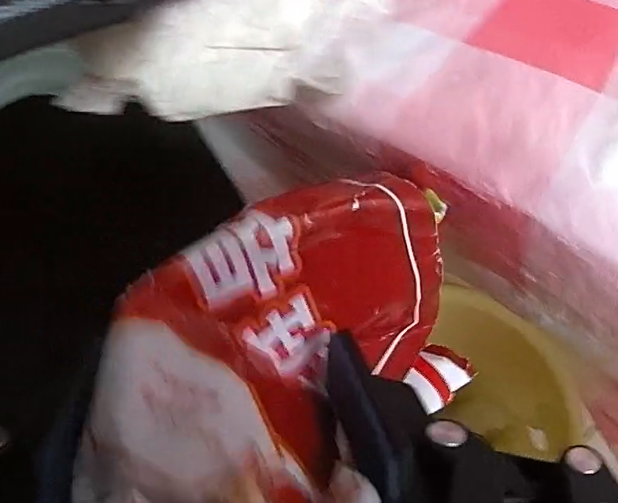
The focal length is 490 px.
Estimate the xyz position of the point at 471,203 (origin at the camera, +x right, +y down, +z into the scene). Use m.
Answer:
(0.043, -0.012, 0.122)

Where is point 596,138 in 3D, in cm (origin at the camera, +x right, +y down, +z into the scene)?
(8.0, -2.8, 11.3)

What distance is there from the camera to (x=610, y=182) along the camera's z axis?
0.106 meters

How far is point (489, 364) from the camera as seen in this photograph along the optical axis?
0.298m

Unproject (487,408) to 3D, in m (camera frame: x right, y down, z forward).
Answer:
(0.155, 0.132, 0.378)

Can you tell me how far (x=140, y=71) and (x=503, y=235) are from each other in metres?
0.105

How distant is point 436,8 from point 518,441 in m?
0.340

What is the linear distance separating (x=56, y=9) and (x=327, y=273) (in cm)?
8.6

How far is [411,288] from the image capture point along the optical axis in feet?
0.420

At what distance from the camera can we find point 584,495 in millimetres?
71

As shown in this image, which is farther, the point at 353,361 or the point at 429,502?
the point at 353,361

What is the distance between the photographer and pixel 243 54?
0.423ft

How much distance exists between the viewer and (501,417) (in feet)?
1.185

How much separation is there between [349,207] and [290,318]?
3.2 cm

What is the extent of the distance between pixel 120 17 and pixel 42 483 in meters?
0.094

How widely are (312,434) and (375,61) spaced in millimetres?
120

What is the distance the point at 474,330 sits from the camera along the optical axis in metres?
0.274

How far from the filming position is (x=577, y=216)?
0.105 metres

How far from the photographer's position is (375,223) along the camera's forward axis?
0.407 feet

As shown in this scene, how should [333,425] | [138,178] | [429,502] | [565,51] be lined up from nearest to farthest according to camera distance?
[429,502], [333,425], [565,51], [138,178]

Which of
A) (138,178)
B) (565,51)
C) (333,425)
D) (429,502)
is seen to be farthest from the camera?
(138,178)

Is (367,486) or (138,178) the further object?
(138,178)
